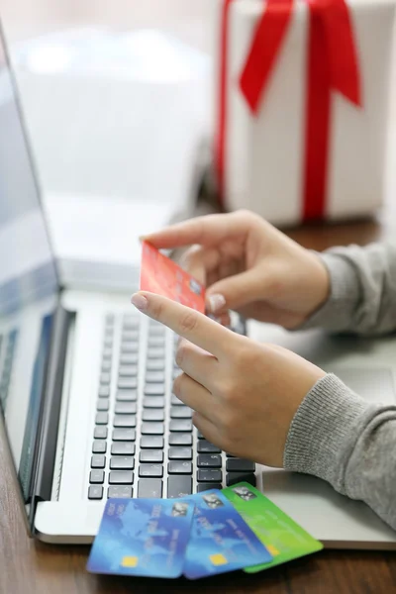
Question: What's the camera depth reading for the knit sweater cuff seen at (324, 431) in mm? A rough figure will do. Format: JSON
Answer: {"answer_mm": 795}

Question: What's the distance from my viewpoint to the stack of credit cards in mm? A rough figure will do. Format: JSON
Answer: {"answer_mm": 749}

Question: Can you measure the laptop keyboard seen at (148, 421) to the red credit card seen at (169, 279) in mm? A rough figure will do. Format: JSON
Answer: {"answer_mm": 101}

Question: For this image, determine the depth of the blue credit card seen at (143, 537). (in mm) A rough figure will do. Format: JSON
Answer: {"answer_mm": 746}

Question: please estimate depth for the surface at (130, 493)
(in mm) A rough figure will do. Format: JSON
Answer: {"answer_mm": 796}

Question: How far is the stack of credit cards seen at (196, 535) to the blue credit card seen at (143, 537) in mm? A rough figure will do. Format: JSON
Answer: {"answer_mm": 33}

